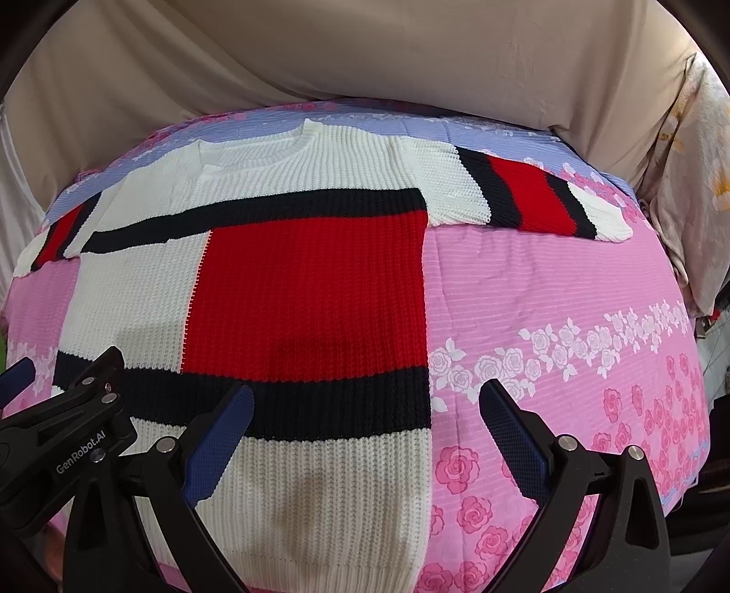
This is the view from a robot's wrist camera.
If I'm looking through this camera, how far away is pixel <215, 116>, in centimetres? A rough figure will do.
Around 47 centimetres.
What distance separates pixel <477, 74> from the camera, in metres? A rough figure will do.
The depth is 0.36 metres.
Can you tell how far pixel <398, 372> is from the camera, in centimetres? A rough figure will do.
I'd say 22 centimetres.
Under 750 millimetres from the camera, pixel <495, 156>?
yes
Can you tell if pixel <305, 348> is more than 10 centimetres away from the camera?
yes
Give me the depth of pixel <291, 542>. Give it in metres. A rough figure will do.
Maybe 0.15 metres.
